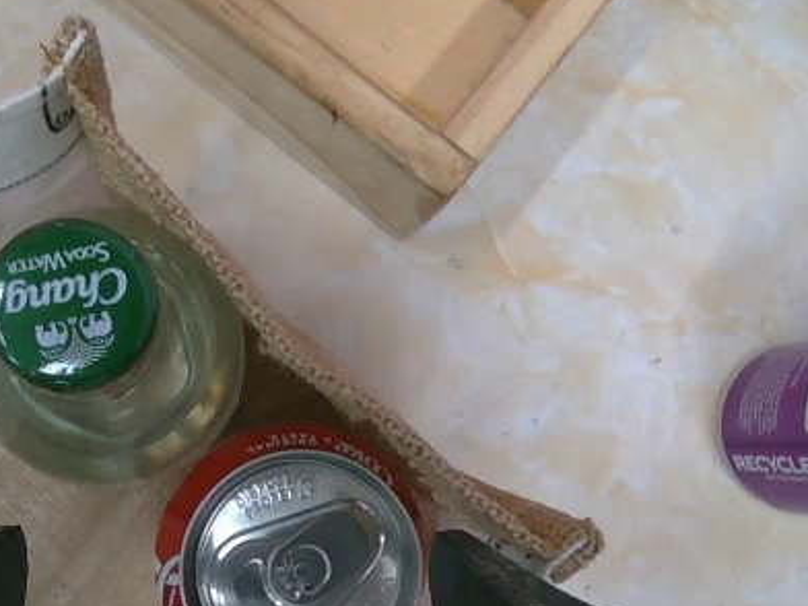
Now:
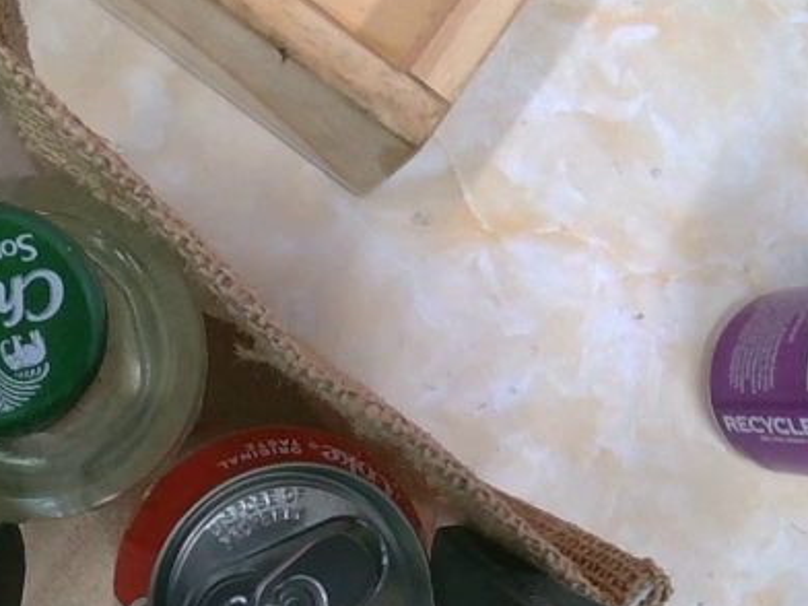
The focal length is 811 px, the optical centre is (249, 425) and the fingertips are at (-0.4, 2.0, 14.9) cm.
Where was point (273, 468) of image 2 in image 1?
[291, 453]
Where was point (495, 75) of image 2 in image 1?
[529, 138]
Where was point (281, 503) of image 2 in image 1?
[296, 483]
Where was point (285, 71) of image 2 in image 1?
[336, 130]
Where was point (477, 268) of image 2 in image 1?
[505, 309]
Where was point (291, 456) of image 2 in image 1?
[307, 446]
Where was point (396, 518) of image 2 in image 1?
[394, 504]
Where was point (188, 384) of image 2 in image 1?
[225, 378]
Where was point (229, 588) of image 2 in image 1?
[248, 551]
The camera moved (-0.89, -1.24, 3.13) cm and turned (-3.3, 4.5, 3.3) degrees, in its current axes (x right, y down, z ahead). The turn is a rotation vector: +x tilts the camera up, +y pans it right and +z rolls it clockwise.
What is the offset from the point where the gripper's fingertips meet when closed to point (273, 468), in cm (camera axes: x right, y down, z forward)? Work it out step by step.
In image 1: (291, 453)
Lens distortion: small
With the camera's turn undone = (291, 453) rotated by (3.3, -4.5, -3.3) degrees = (227, 406)
Parallax in y = 406 − 468 = -62 px
Pixels from centre = 406 − 425 = -19 px
Depth = (focal length × move down − pixels from centre × move ahead) ÷ parallax = (811 × (-1.24) − (-19) × 3.13) ÷ (-62) = (-1005.64 − (-59.47)) ÷ (-62) = -946.17 ÷ (-62) = 15.3 cm
Right of the camera = (x − centre x) × depth ÷ focal length = (273 − 249) × 15.3 ÷ 811 = 0.5 cm
Down from the camera = (y − centre y) × depth ÷ focal length = (468 − 425) × 15.3 ÷ 811 = 0.8 cm
From the fingertips = (right, down, depth) − fingertips = (0.5, 0.8, 15.3) − (-0.4, 2.0, 14.9) = (0.9, -1.2, 0.4) cm
Between the fingers? maybe
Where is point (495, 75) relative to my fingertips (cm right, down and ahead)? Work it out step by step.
In image 1: (529, 138)
Lens distortion: small
With the camera's turn undone = (529, 138) rotated by (3.3, -4.5, -3.3) degrees = (447, 78)
Parallax in x = 447 − 495 = -48 px
Pixels from centre = 447 − 249 = 198 px
Depth = (focal length × move right − pixels from centre × move ahead) ÷ parallax = (811 × (-0.89) − 198 × 3.13) ÷ (-48) = (-721.79 − 619.74) ÷ (-48) = -1341.53 ÷ (-48) = 27.9 cm
Right of the camera ≈ 8.6 cm
Down from the camera ≈ -12.2 cm
From the fingertips = (right, down, depth) − fingertips = (8.6, -12.2, 27.9) − (-0.4, 2.0, 14.9) = (9.0, -14.2, 13.0) cm
Between the fingers? no
